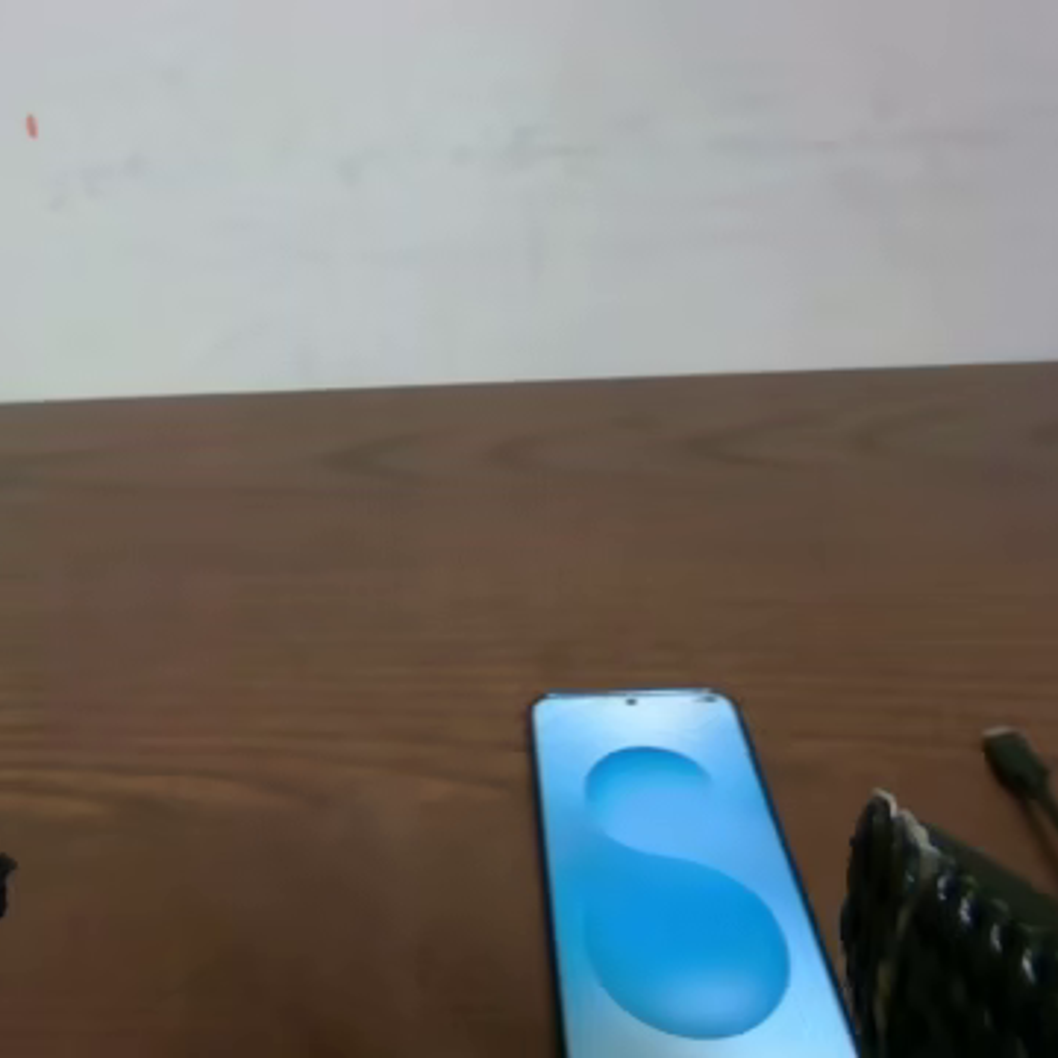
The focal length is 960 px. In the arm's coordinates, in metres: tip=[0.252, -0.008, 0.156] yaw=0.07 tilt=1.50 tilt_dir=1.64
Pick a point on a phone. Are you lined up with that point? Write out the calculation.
Phone: pixel (683, 900)
Spot straight below the gripper: below the picture
Gap right in the picture ~ 0.069 m
Gap up in the picture ~ 0.115 m
Picture right, in the arm's axes = (cos(yaw), sin(yaw)) = (cos(0.07), sin(0.07)) = (0.998, 0.070)
Picture up, in the arm's axes = (-sin(yaw), cos(yaw)) = (-0.070, 0.998)
Move = gap right * picture right + gap up * picture up = 0.069 * (0.998, 0.070) + 0.115 * (-0.070, 0.998) = (0.061, 0.120) m
New position = tip + move = (0.252, -0.008) + (0.061, 0.120) = (0.313, 0.112) m
Length of the move = sqrt(0.061**2 + 0.120**2) = 0.135 m
Lined up (within 0.02 m)? 0.135 >= 0.02, so no
